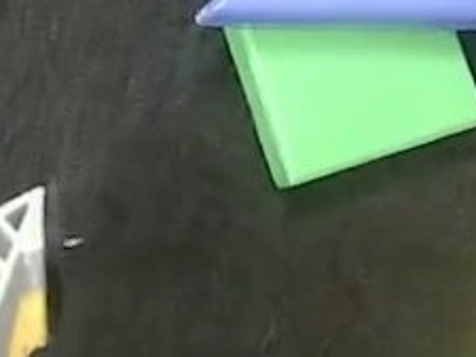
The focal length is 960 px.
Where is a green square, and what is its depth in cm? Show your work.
Location: (354, 100)
Edges: (250, 111), (459, 43)
Size in pixels = √((459 - 250)² + (111 - 43)²) = 220 px
Real size ≈ 3.5 cm
Depth = focal length × real size / size in pixels = 960 × 3.5 / 220 = 15.3 cm
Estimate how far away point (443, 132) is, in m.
0.15
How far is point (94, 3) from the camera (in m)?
0.16
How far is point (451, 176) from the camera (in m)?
0.16
